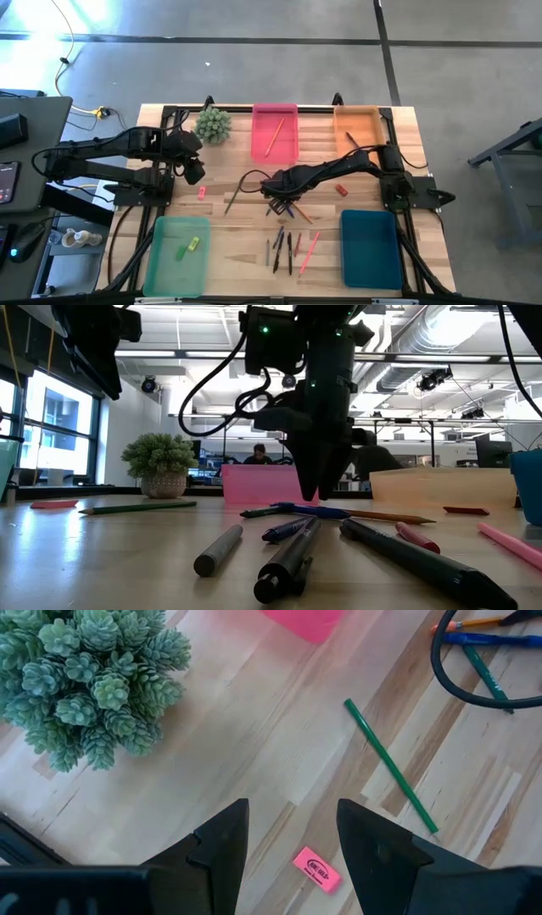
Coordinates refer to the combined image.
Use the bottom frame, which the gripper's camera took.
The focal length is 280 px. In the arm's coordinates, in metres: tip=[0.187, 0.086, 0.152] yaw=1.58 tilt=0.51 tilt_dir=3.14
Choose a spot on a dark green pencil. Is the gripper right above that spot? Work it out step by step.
Dark green pencil: pixel (390, 766)
Going straight down, the gripper lands at: (282, 811)
Offset right in the image ≈ 0.111 m
Offset up in the image ≈ 0.044 m
Image right, in the arm's axes = (cos(yaw), sin(yaw)) = (cos(1.58), sin(1.58)) = (-0.009, 1.000)
Image up, in the arm's axes = (-sin(yaw), cos(yaw)) = (-1.000, -0.009)
Move = offset right · image right + offset up · image up = 0.111 · (-0.009, 1.000) + 0.044 · (-1.000, -0.009) = (-0.045, 0.111) m
Target = tip + move = (0.187, 0.086) + (-0.045, 0.111) = (0.142, 0.197) m
Length of the move = √((-0.045)² + 0.111²) = 0.120 m
Lined up (within 0.02 m)? 0.120 ≥ 0.02, so no
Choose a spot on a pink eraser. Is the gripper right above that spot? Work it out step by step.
Pink eraser: pixel (316, 869)
Going straight down, the gripper lands at: (282, 811)
Offset right in the image ≈ 0.032 m
Offset up in the image ≈ -0.056 m
Image right, in the arm's axes = (cos(yaw), sin(yaw)) = (cos(1.58), sin(1.58)) = (-0.009, 1.000)
Image up, in the arm's axes = (-sin(yaw), cos(yaw)) = (-1.000, -0.009)
Move = offset right · image right + offset up · image up = 0.032 · (-0.009, 1.000) + (-0.056) · (-1.000, -0.009) = (0.056, 0.033) m
Target = tip + move = (0.187, 0.086) + (0.056, 0.033) = (0.243, 0.119) m
Length of the move = √(0.056² + 0.033²) = 0.065 m
Lined up (within 0.02 m)? 0.065 ≥ 0.02, so no
